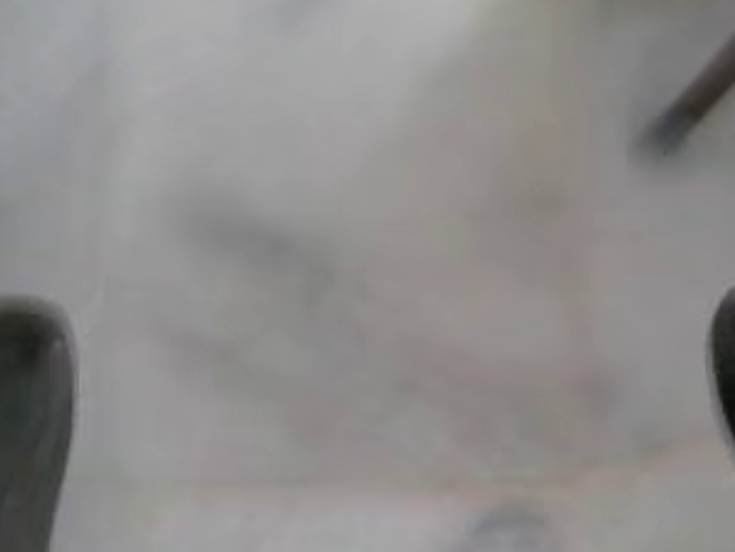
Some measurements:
Operator: Give me the range from the camera to the surface at [607, 256]. Give it in inches. No need to be exact. Digits only.
Robot: 27
Operator: I want to know how far the surface at [139, 399] is from the surface at [585, 176]. Give it in inches. No need to be exact. Digits only.
Robot: 13
Operator: Estimate how far the surface at [221, 174] lies from the surface at [233, 431] in the physical scene. Give it in inches. No need to be exact. Digits only.
Robot: 7
Operator: From the camera's point of view, is the surface at [233, 431] more than 20 inches away?
Robot: yes
Operator: Need depth of the surface at [266, 362] from the camera. Give it in inches. No need to be exact. Digits only.
Robot: 26
Operator: How far off is the surface at [139, 399] from whoever took this picture (inches)? No need to be exact. Digits only.
Robot: 25
Operator: Please tell me the depth of the surface at [221, 174] as seen from the camera. Give it in inches. No need to be exact. Digits only.
Robot: 27
Operator: The surface at [446, 412] — depth (inches)? No need to be exact. Digits only.
Robot: 26
